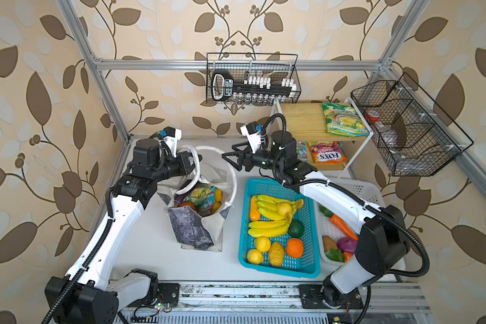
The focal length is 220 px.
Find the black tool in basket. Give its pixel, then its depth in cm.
(223, 86), 85.3 cm
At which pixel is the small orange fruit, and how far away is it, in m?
(255, 215), 0.898 m
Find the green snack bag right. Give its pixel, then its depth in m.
(341, 119), 0.774 m
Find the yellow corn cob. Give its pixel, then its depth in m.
(276, 252), 0.802 m
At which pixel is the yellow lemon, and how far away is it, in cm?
(263, 244), 81.9 cm
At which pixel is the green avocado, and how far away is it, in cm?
(296, 228), 84.2 cm
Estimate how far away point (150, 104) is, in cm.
110.6
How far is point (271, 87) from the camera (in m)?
0.83
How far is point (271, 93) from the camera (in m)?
0.86
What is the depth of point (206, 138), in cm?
122.1
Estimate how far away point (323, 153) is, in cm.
91.8
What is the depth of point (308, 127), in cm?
80.2
